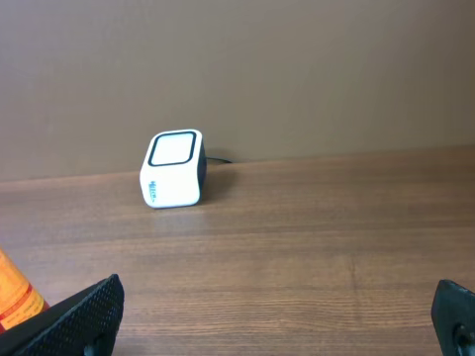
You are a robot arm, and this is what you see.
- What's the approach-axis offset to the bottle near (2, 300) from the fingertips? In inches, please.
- 3.9 in
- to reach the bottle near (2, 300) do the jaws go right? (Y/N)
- N
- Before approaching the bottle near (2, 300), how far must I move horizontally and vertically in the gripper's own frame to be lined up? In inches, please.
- 7.9 in left, 4.2 in down
